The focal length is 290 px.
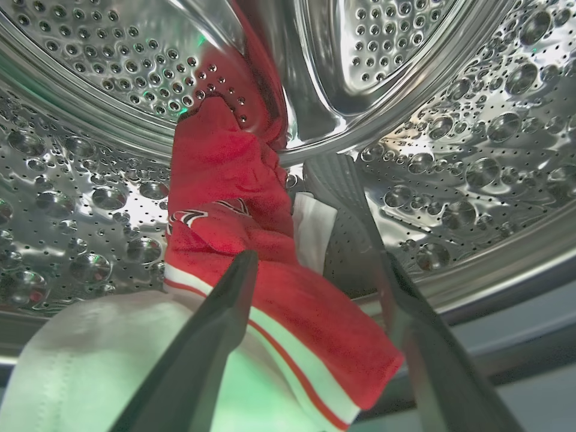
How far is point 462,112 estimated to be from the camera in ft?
0.818

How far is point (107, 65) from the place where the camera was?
29.4 cm

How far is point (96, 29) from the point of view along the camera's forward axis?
0.272 metres

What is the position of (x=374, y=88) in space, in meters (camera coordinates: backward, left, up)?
(-0.304, -0.091, 0.134)

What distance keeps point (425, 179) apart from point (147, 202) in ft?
0.848

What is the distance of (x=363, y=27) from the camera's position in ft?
0.883

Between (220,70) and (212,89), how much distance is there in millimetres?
22

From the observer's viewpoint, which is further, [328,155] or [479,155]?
[328,155]

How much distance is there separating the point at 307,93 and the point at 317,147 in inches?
2.37

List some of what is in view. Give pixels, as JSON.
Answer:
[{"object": "red shirt", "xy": [225, 180]}, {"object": "drum", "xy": [508, 150]}]

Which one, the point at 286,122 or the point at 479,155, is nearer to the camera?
the point at 479,155

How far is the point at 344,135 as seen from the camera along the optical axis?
0.332m

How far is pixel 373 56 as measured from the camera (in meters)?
0.286

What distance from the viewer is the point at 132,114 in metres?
0.325

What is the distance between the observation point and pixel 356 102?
0.314 metres

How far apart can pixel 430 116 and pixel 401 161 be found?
52mm

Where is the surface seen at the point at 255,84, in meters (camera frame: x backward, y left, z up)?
(-0.313, 0.033, 0.136)
